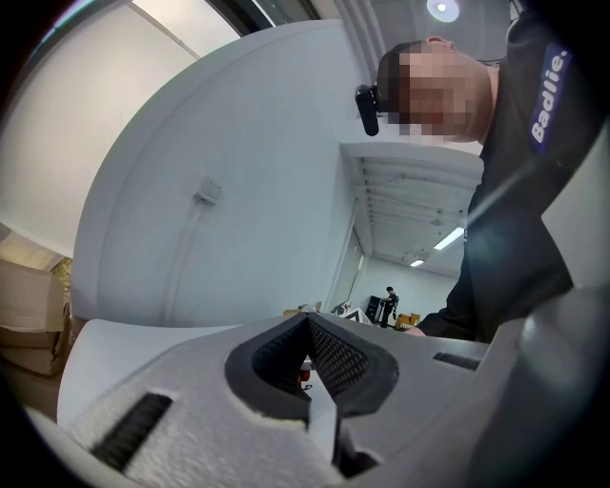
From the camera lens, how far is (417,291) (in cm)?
360.4

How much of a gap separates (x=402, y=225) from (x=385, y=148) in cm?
186.3

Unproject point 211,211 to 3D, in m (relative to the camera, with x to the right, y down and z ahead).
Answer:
(-0.366, -0.125, 0.493)

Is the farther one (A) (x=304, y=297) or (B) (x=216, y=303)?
(A) (x=304, y=297)

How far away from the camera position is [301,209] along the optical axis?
39.05 inches

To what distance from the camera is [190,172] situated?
1.280ft

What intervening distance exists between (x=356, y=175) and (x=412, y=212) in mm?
1180

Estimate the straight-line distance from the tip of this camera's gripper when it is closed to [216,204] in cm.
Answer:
57.4

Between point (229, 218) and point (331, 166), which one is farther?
point (331, 166)

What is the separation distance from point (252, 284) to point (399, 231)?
2998 mm

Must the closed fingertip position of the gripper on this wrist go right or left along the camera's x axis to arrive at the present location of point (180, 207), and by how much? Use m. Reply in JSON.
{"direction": "left", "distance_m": 0.434}

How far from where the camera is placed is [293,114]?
70.9 cm

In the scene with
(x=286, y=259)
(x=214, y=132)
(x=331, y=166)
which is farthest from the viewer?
(x=331, y=166)

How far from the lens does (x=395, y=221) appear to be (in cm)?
245.8

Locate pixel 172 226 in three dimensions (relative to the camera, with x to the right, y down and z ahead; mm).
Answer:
(-449, -57, 380)

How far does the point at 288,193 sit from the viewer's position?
842mm

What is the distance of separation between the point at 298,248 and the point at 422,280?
458.3 centimetres

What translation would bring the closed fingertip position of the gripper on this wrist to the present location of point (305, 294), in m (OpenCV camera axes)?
(-0.009, 0.419, 1.178)

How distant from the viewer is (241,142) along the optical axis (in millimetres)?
519

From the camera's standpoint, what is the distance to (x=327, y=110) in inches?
39.12

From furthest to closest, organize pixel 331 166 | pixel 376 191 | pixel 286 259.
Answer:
1. pixel 376 191
2. pixel 331 166
3. pixel 286 259

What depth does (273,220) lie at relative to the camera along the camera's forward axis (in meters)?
0.784

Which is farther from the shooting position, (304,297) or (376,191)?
(376,191)

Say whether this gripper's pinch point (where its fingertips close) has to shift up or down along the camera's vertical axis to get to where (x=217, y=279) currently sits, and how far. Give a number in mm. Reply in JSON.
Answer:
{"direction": "down", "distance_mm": 107}

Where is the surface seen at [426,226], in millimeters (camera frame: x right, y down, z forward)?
(2158, -301, 2119)

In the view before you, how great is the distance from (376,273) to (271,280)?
421.4 cm

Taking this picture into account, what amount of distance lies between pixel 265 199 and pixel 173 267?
0.508 metres
